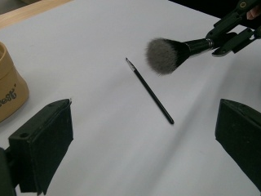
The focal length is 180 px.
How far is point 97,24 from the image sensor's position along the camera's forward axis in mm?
395

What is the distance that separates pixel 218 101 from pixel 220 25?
0.134 meters

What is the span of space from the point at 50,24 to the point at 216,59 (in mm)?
354

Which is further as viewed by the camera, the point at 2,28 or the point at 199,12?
the point at 199,12

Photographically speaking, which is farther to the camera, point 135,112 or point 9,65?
point 135,112

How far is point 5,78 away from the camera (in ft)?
0.648

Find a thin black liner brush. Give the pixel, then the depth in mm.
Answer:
(150, 92), 276 mm

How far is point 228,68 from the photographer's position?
1.095 feet

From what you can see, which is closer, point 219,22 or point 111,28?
point 219,22

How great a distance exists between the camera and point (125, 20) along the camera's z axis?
16.31 inches

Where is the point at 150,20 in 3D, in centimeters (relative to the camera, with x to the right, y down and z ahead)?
(4.8, -18.8, 42.6)

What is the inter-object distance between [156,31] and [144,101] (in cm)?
20.5

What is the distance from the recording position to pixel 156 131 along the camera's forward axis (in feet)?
0.779

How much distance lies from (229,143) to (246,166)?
0.47 inches

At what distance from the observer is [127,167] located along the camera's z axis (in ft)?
0.670

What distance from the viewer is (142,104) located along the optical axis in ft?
0.863

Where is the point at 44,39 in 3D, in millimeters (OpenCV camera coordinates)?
(-169, -114, 341)

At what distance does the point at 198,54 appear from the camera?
0.150m
